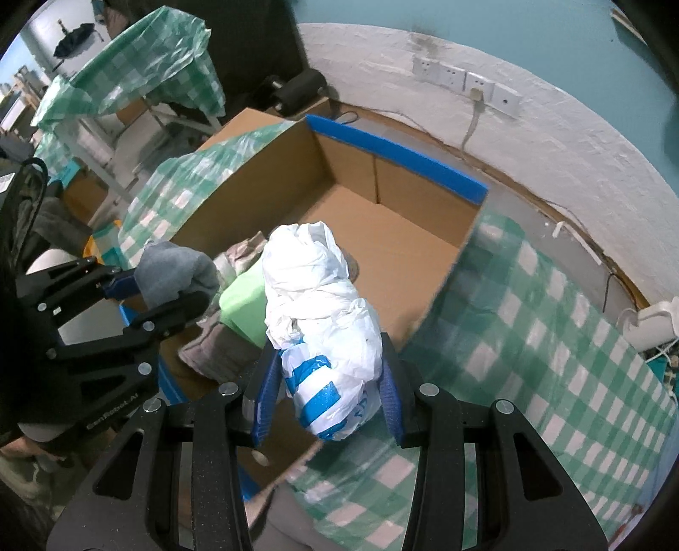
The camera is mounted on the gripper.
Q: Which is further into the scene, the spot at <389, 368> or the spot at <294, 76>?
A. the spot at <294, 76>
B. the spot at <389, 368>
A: A
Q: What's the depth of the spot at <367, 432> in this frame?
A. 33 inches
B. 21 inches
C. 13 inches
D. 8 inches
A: D
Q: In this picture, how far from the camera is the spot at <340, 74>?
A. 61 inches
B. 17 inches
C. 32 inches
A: C
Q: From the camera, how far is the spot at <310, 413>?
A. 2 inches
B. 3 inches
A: B
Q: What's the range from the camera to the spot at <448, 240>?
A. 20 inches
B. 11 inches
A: B
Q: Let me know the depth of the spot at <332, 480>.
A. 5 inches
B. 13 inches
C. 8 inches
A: C
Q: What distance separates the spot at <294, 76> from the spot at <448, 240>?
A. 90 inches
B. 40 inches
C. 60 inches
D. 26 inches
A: B
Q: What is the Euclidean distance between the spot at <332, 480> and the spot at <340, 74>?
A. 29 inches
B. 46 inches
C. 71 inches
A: B
